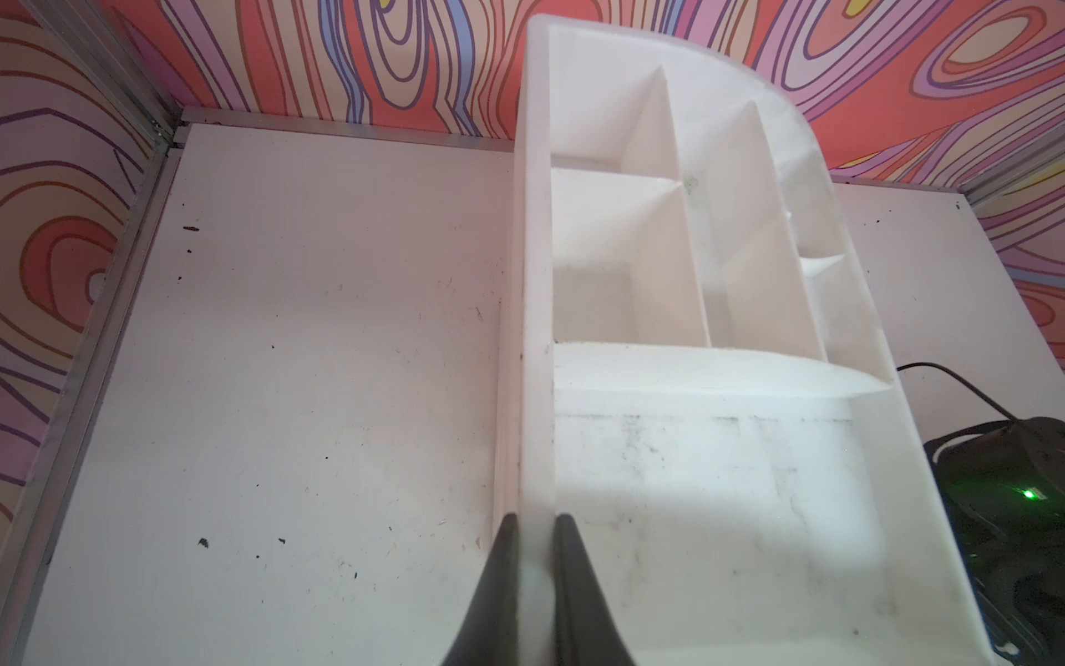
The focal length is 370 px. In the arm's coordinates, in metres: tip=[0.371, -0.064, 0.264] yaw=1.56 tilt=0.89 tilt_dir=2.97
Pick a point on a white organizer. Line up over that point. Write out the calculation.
White organizer: pixel (704, 412)
Where the gripper would land: (535, 537)
Error right in the picture ≈ 0.090 m
Error up in the picture ≈ 0.042 m
Picture right, in the arm's axes = (cos(yaw), sin(yaw)) = (cos(1.56), sin(1.56)) = (0.011, 1.000)
Picture up, in the arm's axes = (-sin(yaw), cos(yaw)) = (-1.000, 0.011)
Move = error right * picture right + error up * picture up = 0.090 * (0.011, 1.000) + 0.042 * (-1.000, 0.011) = (-0.041, 0.090) m
New position = tip + move = (0.371, -0.064) + (-0.041, 0.090) = (0.330, 0.026) m
Distance to move = sqrt((-0.041)^2 + 0.090^2) = 0.099 m
Lined up already (within 0.02 m)? 0.099 >= 0.02, so no
